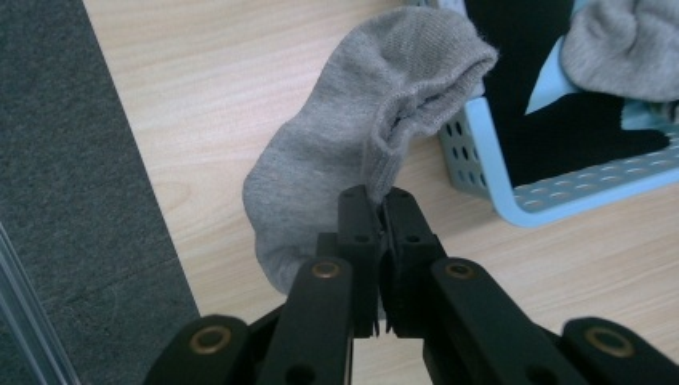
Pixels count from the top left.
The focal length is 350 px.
In this picture, how far from the camera is point (620, 138)?
Answer:
0.219 m or so.
In this picture, how far from the camera is point (535, 186)?
Answer:
0.205 m or so.
In this picture, how far from the camera is point (638, 218)?
Answer:
0.265 m or so.
In this picture, how far from the camera is point (122, 275)?
Answer:
0.846 m or so.
In this picture, how far from the camera is point (15, 153)?
Answer:
0.796 m or so.
In this picture, how far from the camera is point (518, 244)?
Answer:
0.256 m or so.
From this vantage point, how far off is point (543, 226)?
Answer:
It's about 0.257 m away.
Say how far point (518, 244) is from point (620, 138).
Answer:
Around 0.094 m, point to point.
